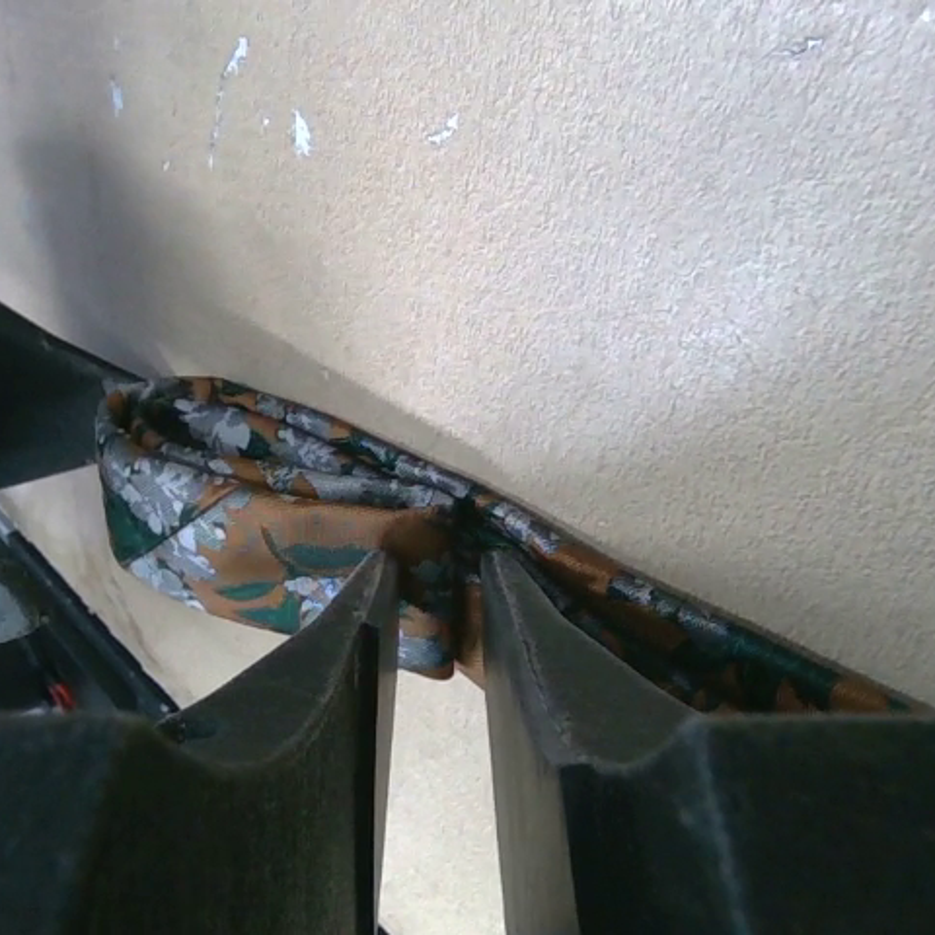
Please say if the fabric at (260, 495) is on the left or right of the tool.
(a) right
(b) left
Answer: b
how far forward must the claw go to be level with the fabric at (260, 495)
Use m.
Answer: 0.014 m
